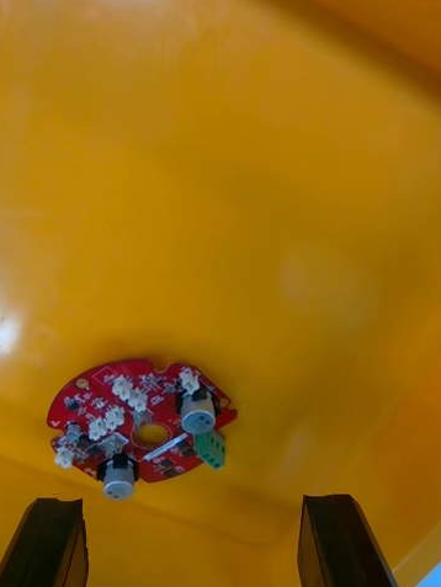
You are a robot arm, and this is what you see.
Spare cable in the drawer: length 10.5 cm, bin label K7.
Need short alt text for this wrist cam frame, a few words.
Red circuit board below a gripper's view
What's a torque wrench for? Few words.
Tightening fasteners to a set torque
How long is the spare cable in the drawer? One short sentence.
The spare cable is 10.5 cm long.
How far does the round red circuit board at pixel <143, 437> lie from the point of view of this shot?
10.0 inches
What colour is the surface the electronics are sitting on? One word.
Yellow
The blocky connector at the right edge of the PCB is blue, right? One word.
Green
